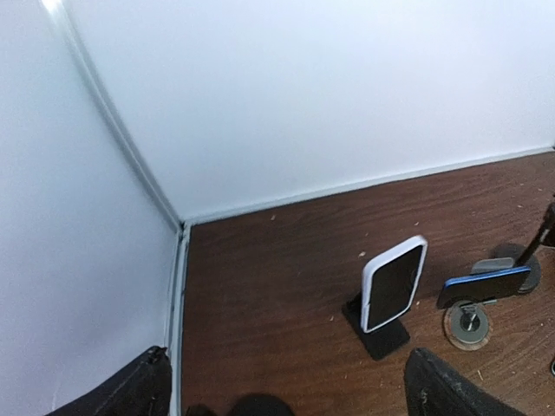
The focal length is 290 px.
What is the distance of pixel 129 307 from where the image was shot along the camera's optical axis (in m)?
0.45

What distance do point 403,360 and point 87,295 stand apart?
0.49 meters

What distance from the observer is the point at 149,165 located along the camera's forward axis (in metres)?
0.58

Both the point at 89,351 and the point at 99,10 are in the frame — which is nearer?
the point at 89,351

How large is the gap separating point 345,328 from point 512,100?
68.4 centimetres

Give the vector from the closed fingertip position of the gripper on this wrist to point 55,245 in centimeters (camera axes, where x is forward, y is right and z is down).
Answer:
(20.9, -30.4, -1.5)

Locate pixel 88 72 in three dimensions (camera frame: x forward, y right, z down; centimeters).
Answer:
(39.9, -35.5, -25.9)

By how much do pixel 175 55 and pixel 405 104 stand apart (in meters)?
0.46

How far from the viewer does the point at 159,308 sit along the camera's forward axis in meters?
0.55

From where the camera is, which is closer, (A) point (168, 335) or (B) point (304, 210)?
(A) point (168, 335)

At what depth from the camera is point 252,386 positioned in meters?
0.41

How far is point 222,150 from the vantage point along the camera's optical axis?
58.3 cm

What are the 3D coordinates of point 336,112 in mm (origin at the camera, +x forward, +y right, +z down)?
(553, 103, -209)

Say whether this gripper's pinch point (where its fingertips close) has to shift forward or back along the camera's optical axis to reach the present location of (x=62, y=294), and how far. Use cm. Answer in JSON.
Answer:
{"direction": "forward", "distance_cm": 20.2}

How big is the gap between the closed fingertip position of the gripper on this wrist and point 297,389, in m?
0.37

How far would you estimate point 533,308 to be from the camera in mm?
382

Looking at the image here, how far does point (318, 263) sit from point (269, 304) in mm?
121

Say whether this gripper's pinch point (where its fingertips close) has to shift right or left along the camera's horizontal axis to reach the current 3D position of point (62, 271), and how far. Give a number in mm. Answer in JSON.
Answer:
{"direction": "left", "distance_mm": 297}

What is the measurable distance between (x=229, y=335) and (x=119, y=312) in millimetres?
195

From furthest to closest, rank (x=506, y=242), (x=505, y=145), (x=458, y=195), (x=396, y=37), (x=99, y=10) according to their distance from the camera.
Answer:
(x=505, y=145)
(x=458, y=195)
(x=506, y=242)
(x=396, y=37)
(x=99, y=10)

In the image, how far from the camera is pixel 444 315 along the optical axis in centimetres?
42.6

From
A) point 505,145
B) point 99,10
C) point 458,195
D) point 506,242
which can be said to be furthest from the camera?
point 505,145

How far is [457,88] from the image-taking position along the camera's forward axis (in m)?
0.53

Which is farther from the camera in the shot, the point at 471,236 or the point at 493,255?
the point at 471,236

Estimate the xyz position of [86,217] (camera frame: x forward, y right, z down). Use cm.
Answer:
(38.4, -31.0, 0.1)

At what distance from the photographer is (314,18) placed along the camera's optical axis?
16.39 inches

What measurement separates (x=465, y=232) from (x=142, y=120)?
68.6 centimetres
